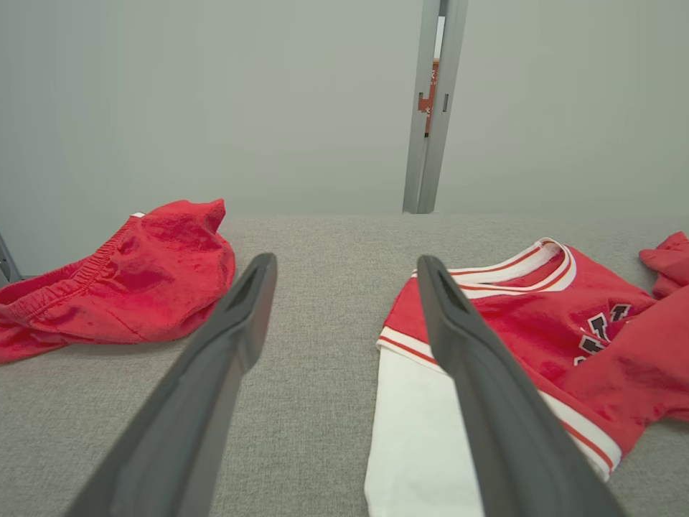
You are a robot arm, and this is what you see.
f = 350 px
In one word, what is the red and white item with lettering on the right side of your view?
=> Shirt
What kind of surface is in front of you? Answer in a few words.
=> A grey, fabric-like surface
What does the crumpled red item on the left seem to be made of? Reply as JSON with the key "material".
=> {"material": "fabric"}
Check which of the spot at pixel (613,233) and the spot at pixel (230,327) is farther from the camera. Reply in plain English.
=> In terms of distance to the camera, between the spot at pixel (613,233) and the spot at pixel (230,327) the larger belongs to the spot at pixel (613,233).
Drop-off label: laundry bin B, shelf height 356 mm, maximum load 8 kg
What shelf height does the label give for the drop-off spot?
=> The label gives a shelf height of 356 mm.
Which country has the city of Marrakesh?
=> Marrakesh is in Morocco.
